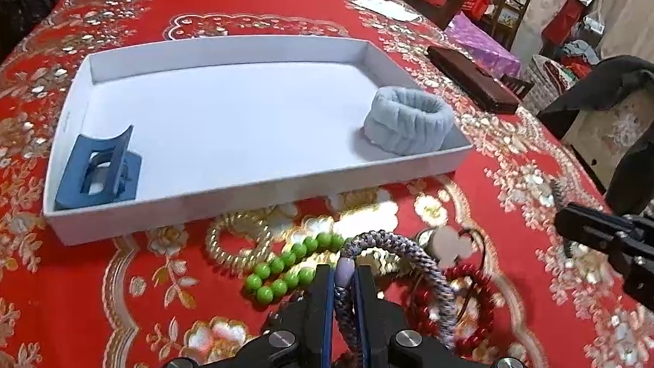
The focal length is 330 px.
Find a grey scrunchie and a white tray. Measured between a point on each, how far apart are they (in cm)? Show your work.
Grey scrunchie: pixel (405, 122), depth ≈ 26.7 cm
White tray: pixel (239, 122), depth ≈ 26.8 cm
Difference across the image ≈ 14.1 cm
Depth difference = 26.8 - 26.7 = 0.1 cm
Straight-line distance = sqrt(difference across the image^2 + depth difference^2) = sqrt(14.1^2 + 0.1^2) = 14.1 cm
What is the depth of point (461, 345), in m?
0.19
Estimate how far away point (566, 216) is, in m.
0.17
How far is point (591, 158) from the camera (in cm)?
108.2
